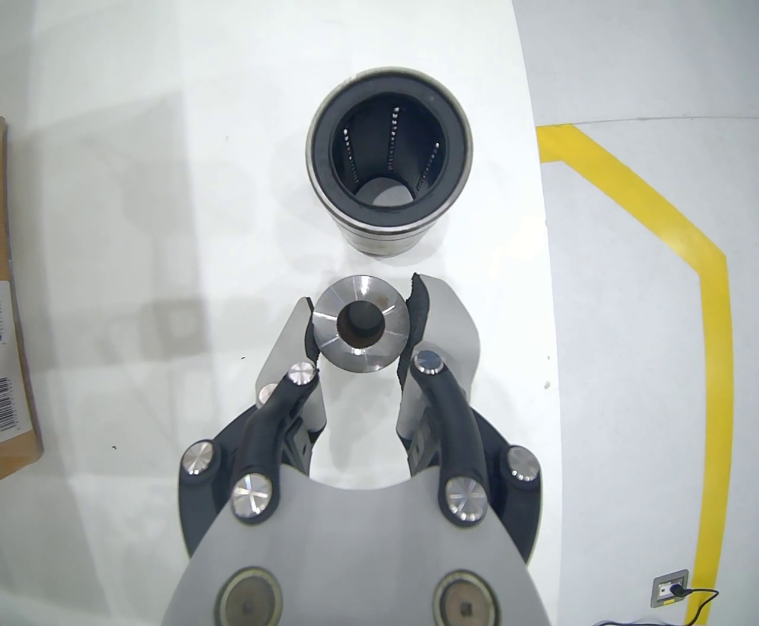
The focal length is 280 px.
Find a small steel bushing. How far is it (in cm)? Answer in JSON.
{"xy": [362, 323], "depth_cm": 10.3}
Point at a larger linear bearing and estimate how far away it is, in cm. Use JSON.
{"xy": [387, 230], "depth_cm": 8.6}
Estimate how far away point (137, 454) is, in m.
0.169
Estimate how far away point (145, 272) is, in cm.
16.3
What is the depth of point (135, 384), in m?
0.167
